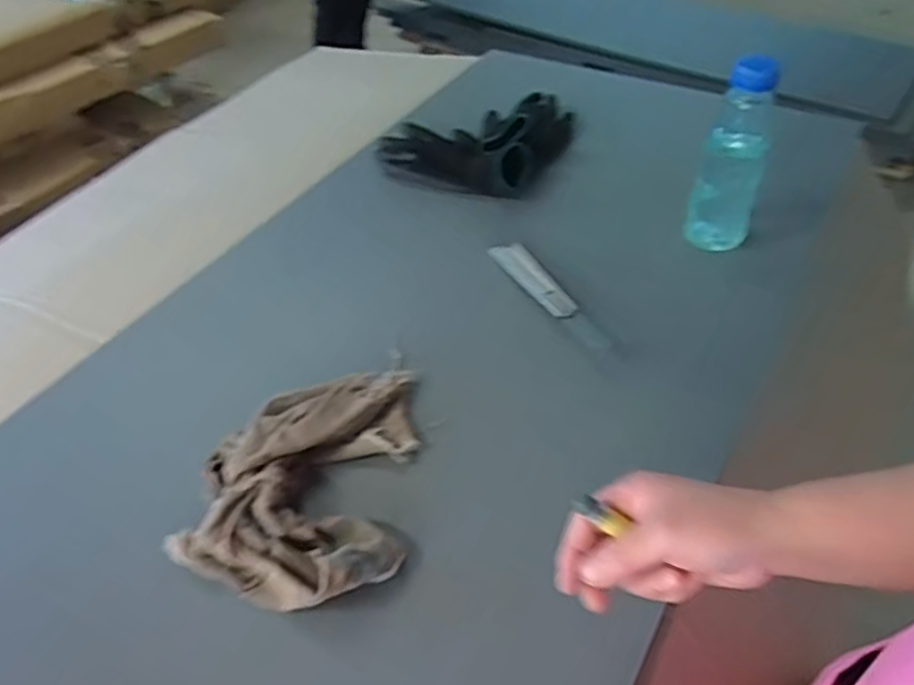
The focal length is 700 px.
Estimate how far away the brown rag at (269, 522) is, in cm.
56.1
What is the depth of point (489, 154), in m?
0.896
